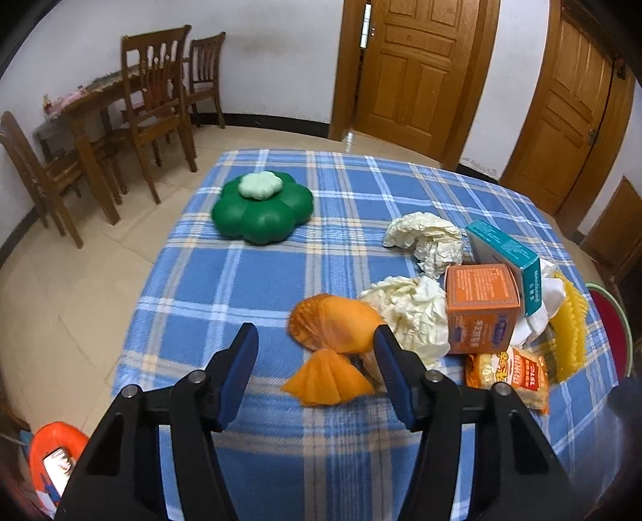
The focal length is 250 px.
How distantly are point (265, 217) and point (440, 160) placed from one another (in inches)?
76.86

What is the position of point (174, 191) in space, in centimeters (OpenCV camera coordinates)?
(-83.0, -42.6, 121.5)

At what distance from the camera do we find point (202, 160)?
1449 millimetres

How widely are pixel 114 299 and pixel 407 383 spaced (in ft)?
3.686

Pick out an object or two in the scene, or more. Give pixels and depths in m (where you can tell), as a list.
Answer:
- orange bin (59, 435)
- orange box (479, 306): 0.118 m
- snack packet (507, 379)
- blue plaid table (257, 280): 0.185 m
- green flower-shaped container (263, 209): 0.200 m
- teal box (505, 256): 0.136 m

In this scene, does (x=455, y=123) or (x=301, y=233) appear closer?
(x=301, y=233)

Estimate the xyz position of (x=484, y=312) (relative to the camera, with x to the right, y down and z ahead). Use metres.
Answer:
(0.096, 0.027, 0.117)

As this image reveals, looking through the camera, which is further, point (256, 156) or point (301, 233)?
point (256, 156)

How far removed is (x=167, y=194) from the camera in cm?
119.7

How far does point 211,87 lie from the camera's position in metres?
1.509

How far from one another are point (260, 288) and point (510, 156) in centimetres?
193.4

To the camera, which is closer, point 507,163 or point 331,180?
point 331,180

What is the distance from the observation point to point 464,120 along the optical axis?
1227 millimetres

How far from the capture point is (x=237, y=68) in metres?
1.445

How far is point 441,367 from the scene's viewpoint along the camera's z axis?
147 mm

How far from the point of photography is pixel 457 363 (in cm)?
14.9

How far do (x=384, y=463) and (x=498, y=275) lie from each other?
0.451 feet

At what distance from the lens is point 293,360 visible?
148mm
